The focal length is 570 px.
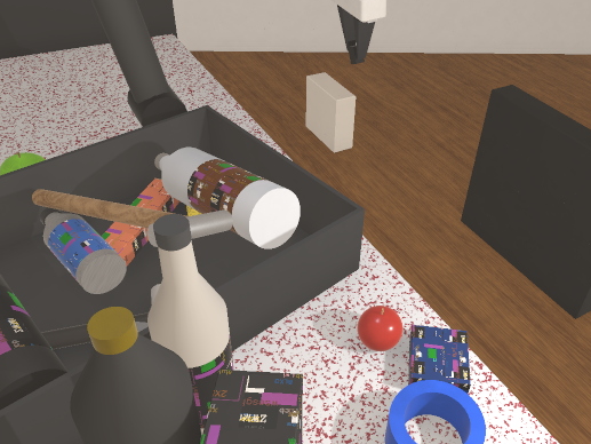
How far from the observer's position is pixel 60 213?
0.88 m

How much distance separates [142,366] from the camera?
418mm

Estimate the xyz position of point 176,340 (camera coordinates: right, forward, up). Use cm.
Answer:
(-11.0, 54.5, -11.1)

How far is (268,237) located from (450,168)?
6.887 ft

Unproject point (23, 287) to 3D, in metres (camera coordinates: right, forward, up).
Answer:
(-0.388, 0.861, -0.095)

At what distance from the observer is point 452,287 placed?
208.5cm

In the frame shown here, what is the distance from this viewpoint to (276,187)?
2.529 ft

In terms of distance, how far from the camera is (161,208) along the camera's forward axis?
0.96 m

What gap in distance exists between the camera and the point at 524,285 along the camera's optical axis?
2.09 m

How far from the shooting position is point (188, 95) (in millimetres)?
1335

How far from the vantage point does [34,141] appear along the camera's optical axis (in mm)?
1175

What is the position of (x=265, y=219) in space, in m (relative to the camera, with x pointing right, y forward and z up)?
(-0.039, 0.770, 0.004)

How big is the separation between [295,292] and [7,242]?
18.27 inches

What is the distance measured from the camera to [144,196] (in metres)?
0.97

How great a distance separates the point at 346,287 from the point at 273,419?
1.402 feet

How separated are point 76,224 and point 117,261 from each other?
0.09 meters
